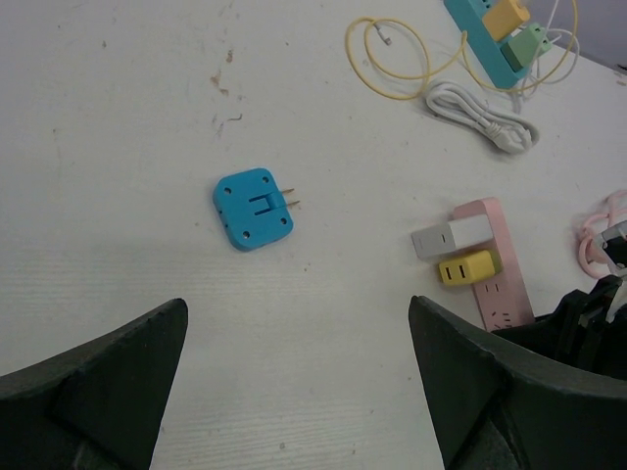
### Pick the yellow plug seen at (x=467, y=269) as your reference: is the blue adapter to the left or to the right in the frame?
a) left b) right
a) left

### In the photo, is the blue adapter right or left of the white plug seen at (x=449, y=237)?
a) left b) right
a) left

